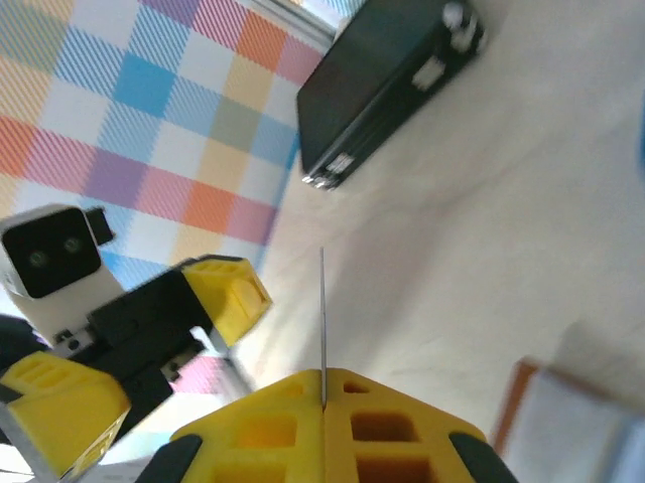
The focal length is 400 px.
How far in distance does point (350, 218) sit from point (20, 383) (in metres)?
0.458

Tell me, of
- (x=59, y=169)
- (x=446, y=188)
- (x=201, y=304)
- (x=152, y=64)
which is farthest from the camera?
(x=152, y=64)

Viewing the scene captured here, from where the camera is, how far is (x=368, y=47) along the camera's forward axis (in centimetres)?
53.0

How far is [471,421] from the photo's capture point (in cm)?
34.1

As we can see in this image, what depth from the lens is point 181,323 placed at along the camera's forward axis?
0.852ft

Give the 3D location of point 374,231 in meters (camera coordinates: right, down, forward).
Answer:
(0.075, -0.015, 0.524)

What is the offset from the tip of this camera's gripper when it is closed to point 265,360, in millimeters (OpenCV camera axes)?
(-91, 167, 586)

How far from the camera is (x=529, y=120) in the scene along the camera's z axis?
37.1cm

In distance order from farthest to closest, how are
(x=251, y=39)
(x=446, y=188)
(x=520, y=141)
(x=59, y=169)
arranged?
(x=251, y=39), (x=59, y=169), (x=446, y=188), (x=520, y=141)

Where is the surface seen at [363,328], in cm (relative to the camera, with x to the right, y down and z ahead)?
(5.6, 10.6, 49.1)

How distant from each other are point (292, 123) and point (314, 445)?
0.851m

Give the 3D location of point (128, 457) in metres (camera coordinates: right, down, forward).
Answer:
(-0.391, 0.444, 0.810)

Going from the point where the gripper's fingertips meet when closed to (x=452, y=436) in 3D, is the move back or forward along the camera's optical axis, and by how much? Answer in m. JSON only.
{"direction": "back", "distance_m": 0.031}

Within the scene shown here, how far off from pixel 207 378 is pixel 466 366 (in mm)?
663

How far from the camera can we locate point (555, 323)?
1.001 feet

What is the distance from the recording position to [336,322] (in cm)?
54.0

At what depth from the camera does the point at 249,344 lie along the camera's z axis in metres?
0.750

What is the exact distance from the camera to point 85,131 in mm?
676

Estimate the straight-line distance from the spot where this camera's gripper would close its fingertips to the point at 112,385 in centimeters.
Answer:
10.2

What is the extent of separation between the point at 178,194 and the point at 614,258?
0.695 m

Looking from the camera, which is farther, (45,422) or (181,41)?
(181,41)

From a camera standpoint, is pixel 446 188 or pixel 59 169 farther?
pixel 59 169

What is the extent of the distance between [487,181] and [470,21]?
0.180m

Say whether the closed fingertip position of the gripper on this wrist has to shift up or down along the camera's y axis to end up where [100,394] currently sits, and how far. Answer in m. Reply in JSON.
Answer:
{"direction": "down", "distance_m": 0.023}

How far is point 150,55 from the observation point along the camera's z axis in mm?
706

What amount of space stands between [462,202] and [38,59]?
0.685m

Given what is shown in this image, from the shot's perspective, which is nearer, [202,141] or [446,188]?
[446,188]
